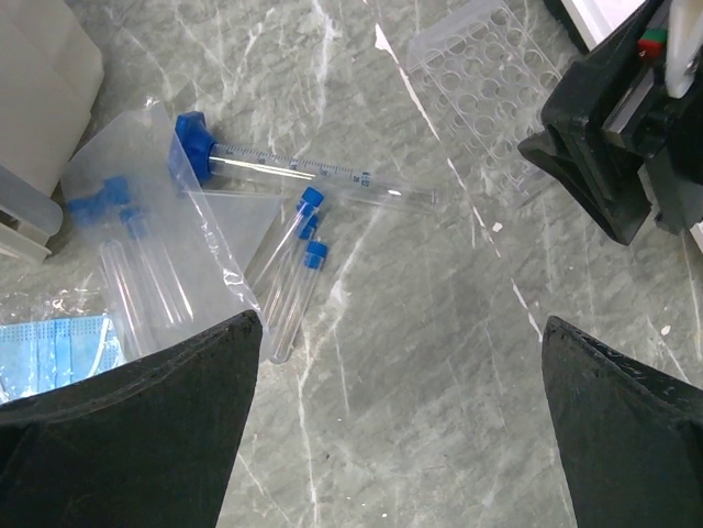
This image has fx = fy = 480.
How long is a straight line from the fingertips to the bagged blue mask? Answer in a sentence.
Distance is 29.3 cm.
